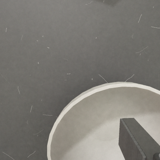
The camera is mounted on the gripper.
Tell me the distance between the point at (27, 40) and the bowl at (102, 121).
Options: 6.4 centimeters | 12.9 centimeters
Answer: 12.9 centimeters
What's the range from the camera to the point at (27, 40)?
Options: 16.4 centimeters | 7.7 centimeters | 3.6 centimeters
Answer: 16.4 centimeters
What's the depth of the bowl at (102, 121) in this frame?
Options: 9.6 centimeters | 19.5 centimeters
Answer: 19.5 centimeters
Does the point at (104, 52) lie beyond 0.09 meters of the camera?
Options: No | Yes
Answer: Yes
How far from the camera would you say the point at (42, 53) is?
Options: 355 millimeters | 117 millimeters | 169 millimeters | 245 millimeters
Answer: 169 millimeters
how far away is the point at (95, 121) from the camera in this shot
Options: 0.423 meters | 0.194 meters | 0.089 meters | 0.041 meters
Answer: 0.194 meters
